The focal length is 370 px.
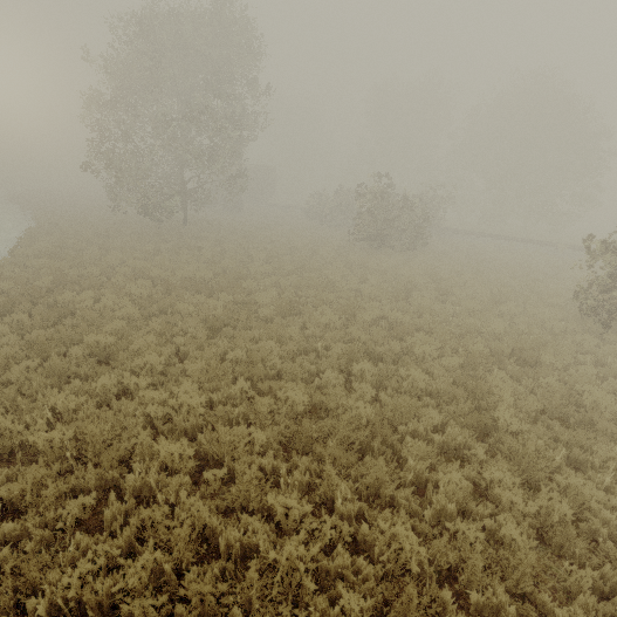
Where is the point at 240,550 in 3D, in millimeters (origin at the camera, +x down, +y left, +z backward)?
(2968, 841, -4490)

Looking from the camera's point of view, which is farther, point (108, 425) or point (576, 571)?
point (108, 425)

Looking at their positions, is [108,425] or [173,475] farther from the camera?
[108,425]

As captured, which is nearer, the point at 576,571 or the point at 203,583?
the point at 203,583

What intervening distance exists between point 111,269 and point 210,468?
42.4ft

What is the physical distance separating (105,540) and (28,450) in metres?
2.53

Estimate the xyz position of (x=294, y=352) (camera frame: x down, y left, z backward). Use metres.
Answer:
(1.19, 0.40, -9.92)

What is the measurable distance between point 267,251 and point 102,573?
17.8 meters

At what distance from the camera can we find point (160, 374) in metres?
8.19

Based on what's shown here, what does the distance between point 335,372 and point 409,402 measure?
169 centimetres

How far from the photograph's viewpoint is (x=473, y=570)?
4402 mm

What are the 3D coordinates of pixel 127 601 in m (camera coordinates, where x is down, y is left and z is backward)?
(2.93, 1.82, -3.58)

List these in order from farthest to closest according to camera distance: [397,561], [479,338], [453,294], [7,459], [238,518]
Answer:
[453,294], [479,338], [7,459], [238,518], [397,561]

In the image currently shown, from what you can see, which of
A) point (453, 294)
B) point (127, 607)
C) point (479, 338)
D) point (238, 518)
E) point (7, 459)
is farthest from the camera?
point (453, 294)

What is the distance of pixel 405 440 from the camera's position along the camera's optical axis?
21.3ft

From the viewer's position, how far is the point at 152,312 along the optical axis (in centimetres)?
1101

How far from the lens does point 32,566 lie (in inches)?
141

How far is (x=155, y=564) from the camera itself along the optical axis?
3974 millimetres

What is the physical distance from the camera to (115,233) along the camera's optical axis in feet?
72.6

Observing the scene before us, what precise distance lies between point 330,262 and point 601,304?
10764 mm

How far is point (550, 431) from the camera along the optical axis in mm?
7193
